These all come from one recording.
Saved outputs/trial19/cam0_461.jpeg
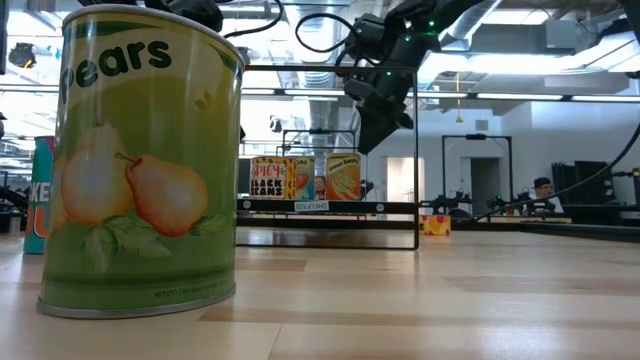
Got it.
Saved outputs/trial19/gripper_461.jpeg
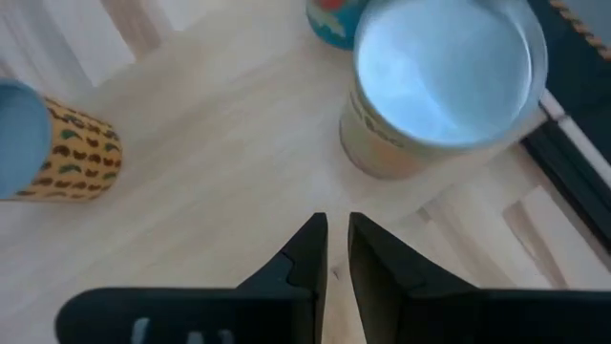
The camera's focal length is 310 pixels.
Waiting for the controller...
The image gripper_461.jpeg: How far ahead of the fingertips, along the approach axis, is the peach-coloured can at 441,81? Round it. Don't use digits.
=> Two centimetres.
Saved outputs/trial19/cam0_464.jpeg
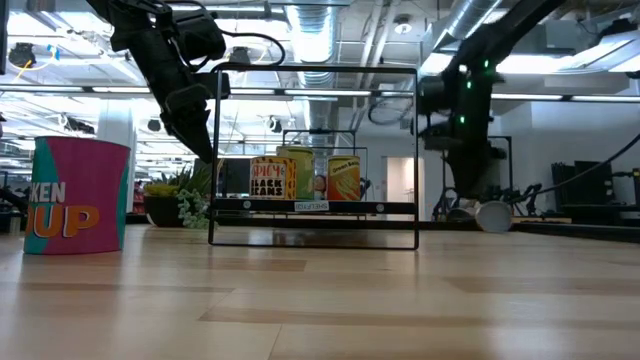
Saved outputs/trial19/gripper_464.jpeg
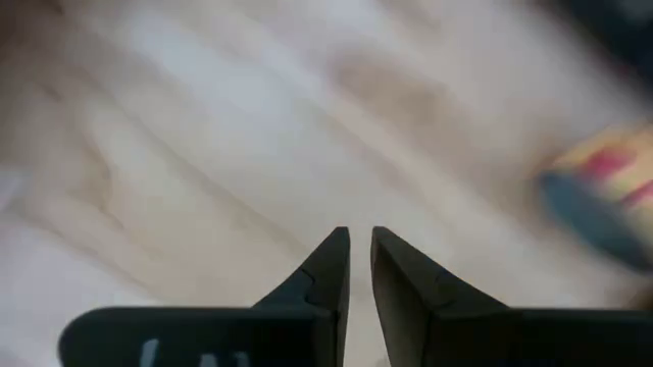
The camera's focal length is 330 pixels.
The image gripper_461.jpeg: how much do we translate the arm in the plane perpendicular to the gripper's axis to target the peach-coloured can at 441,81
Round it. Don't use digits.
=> Right by four centimetres, up by five centimetres.
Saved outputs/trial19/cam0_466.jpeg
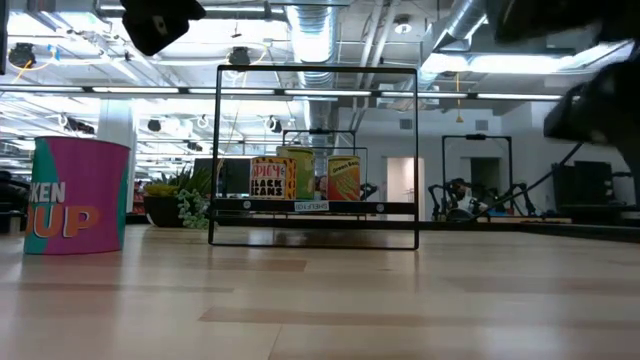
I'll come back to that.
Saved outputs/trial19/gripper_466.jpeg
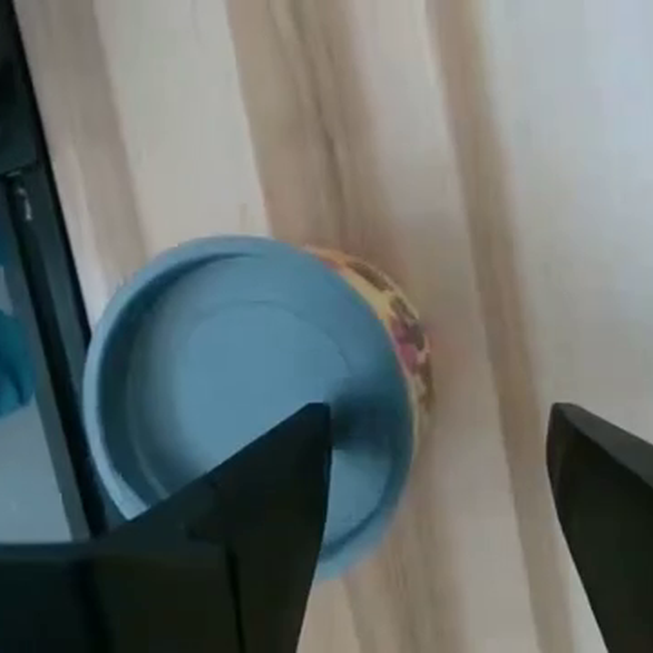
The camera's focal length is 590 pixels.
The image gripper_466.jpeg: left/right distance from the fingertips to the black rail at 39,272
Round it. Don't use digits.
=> Left by ten centimetres.
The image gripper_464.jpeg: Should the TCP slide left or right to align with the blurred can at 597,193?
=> Right.
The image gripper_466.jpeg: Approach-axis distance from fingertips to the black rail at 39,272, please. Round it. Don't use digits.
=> Five centimetres.
